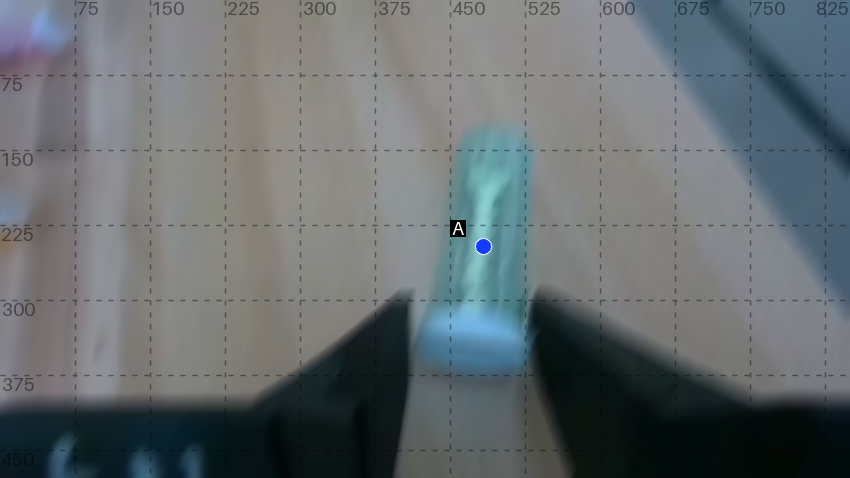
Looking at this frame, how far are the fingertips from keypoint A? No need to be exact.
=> About 2 cm.
